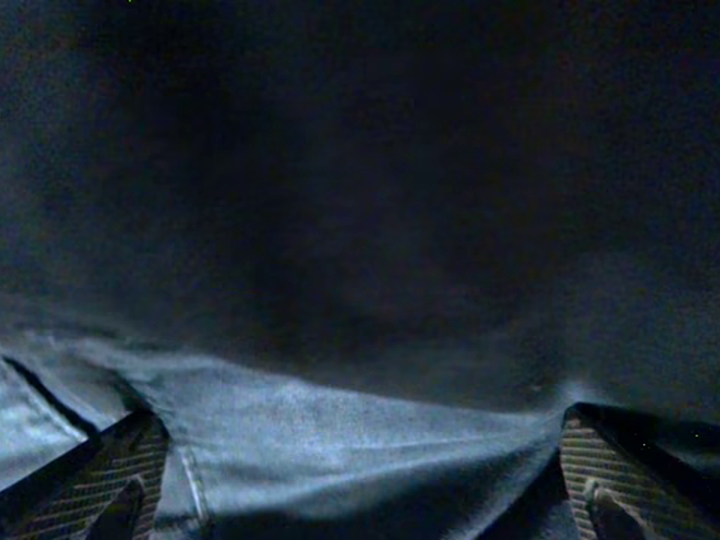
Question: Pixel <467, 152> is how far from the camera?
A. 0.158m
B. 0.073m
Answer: B

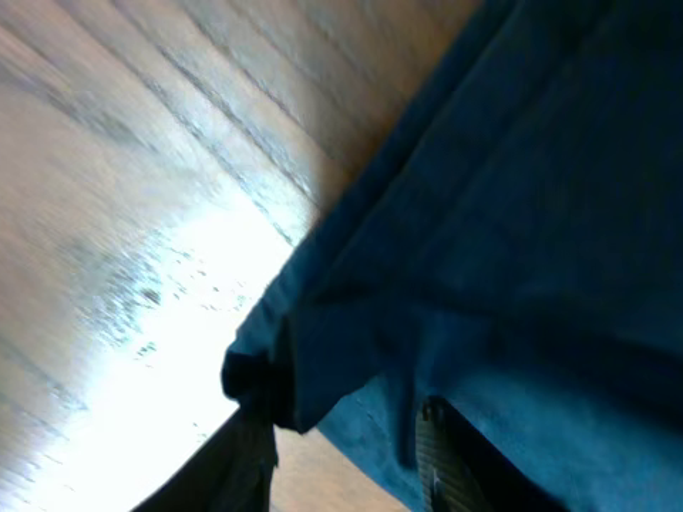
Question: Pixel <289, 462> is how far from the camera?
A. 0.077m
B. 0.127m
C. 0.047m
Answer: B

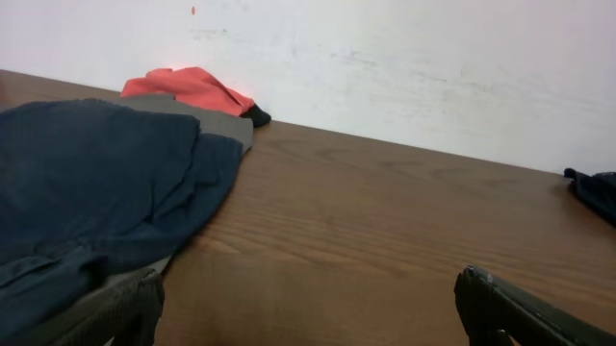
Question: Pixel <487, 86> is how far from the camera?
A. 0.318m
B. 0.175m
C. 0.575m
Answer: C

